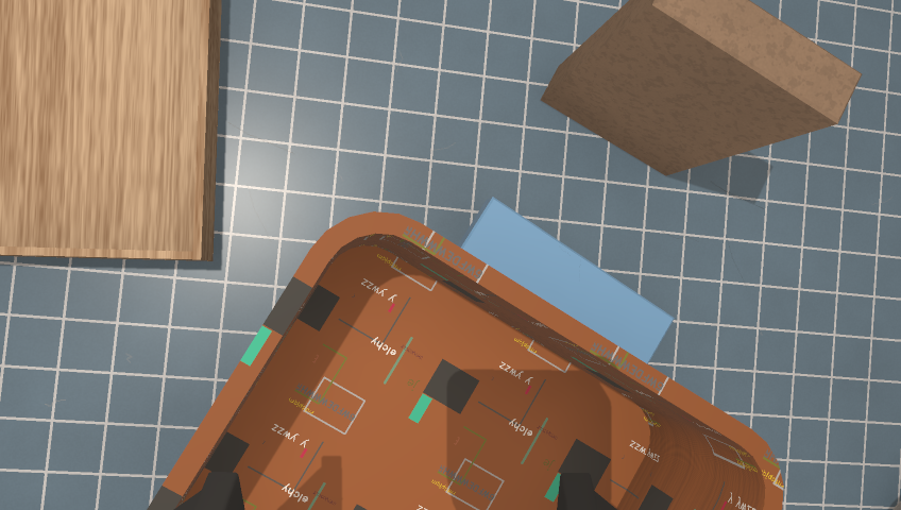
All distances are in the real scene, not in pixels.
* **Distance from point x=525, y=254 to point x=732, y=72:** 100 millimetres
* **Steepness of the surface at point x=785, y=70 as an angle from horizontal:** 0°
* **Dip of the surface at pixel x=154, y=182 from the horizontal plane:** 0°
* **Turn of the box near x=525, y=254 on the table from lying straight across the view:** 33°
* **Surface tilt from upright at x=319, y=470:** 90°
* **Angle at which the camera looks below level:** 80°
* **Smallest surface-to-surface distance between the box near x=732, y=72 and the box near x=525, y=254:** 46 millimetres
